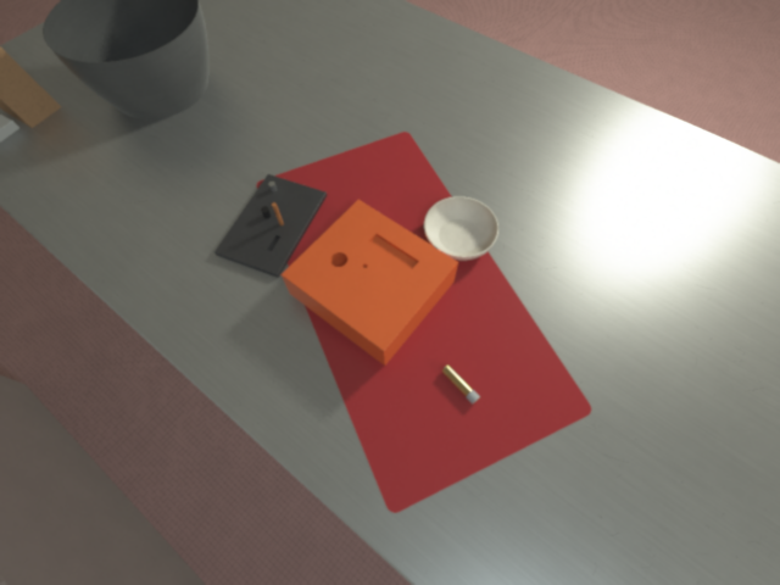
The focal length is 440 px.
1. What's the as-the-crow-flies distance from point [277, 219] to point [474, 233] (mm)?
~241 millimeters
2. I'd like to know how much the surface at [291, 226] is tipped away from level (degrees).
~0°
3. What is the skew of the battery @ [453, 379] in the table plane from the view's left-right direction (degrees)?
~49°
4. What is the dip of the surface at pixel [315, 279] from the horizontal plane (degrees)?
~0°
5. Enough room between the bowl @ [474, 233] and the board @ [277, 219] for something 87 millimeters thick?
yep
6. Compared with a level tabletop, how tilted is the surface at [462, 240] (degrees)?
~0°
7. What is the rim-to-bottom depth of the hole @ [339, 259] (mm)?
~15 millimeters
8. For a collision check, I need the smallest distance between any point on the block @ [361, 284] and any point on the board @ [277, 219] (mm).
~25 millimeters
